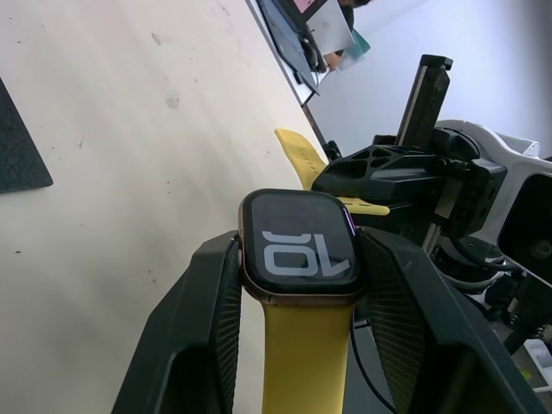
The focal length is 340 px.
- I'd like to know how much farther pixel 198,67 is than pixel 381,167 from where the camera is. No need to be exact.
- Around 0.15 meters.
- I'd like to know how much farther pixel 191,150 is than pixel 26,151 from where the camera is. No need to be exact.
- Around 0.10 meters.
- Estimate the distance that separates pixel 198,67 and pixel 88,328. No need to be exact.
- Around 0.23 meters.
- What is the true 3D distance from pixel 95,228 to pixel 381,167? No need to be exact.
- Around 0.12 meters.
